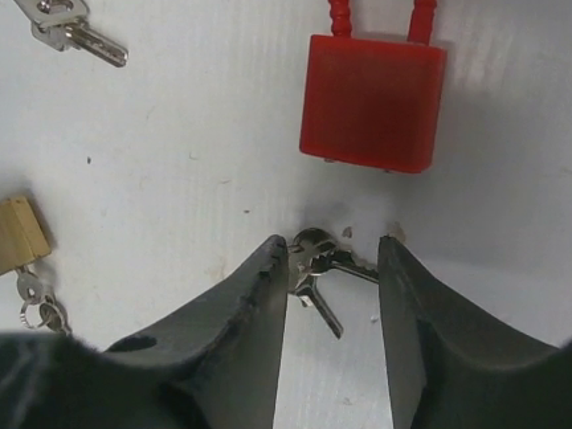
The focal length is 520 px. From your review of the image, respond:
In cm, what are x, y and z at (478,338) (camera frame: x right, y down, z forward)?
(2.9, 1.9, 7.6)

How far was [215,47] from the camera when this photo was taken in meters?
0.158

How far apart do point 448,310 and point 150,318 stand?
14.5 centimetres

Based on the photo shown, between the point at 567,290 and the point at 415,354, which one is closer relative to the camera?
the point at 415,354

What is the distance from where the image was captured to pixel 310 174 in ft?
0.514

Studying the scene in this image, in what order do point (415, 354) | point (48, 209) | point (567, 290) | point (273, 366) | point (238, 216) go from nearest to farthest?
point (415, 354) < point (273, 366) < point (567, 290) < point (238, 216) < point (48, 209)

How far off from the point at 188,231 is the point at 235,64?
61 mm

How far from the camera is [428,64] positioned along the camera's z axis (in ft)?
0.378

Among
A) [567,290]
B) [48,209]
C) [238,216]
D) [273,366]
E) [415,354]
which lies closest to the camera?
[415,354]

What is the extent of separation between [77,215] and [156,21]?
0.085 meters

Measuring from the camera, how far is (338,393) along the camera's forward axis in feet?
0.581

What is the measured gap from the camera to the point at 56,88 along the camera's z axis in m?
0.194

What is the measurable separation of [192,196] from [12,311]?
12.4 cm

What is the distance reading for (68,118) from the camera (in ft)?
0.642

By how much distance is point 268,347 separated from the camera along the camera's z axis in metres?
0.102

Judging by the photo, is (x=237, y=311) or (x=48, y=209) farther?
(x=48, y=209)

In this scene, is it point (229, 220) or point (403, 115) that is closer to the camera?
point (403, 115)

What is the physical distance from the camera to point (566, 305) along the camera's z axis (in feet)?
0.436

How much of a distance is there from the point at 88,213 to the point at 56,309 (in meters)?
0.052

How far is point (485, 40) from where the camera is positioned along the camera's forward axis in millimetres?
122

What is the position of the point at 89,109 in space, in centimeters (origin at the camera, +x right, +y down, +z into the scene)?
(-7.0, -3.8, 19.0)

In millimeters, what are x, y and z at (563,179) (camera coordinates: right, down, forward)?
(70, -9, 124)

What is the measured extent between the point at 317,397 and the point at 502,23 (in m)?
0.133
